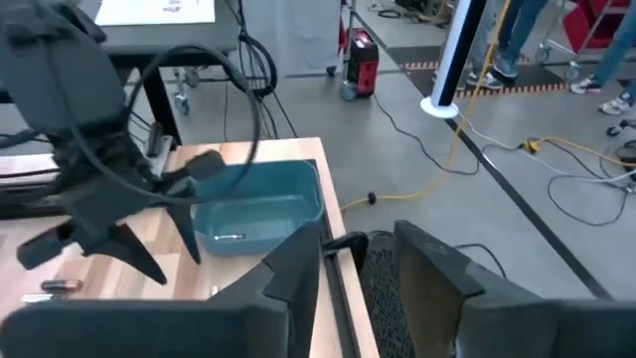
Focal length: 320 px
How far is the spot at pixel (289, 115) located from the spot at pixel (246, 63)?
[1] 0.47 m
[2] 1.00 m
2
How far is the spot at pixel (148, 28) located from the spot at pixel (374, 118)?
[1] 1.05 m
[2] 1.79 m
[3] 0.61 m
2
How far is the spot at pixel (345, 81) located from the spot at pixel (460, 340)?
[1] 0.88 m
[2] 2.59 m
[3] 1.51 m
2
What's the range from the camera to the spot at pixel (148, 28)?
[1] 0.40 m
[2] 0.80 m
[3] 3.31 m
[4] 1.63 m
2
